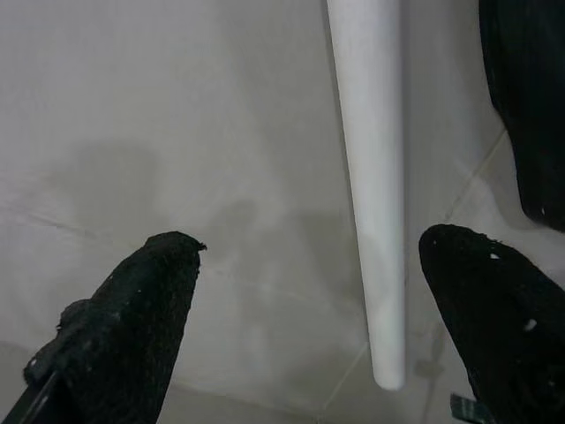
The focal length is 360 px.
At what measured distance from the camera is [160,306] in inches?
2.91

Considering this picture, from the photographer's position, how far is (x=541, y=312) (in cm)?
6.1

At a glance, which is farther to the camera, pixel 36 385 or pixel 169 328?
pixel 169 328

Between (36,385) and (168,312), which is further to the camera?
(168,312)

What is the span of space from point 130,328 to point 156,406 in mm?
21

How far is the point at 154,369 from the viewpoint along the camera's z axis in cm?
7.1

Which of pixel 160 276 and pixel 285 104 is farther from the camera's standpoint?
pixel 285 104

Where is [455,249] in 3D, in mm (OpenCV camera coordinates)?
(40, 9, 85)

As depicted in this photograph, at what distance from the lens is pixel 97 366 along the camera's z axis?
0.188 ft

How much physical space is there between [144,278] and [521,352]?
70 millimetres

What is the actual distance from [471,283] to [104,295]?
7.4cm

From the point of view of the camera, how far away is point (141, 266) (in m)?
0.076

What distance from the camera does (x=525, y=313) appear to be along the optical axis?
0.204 feet

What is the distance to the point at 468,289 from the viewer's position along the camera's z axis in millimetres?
78

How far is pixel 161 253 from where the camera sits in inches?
3.24

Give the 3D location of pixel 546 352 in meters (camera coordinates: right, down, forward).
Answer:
(0.043, 0.023, 0.059)

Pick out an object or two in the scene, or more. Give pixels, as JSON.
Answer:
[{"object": "white round rod", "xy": [371, 177]}]
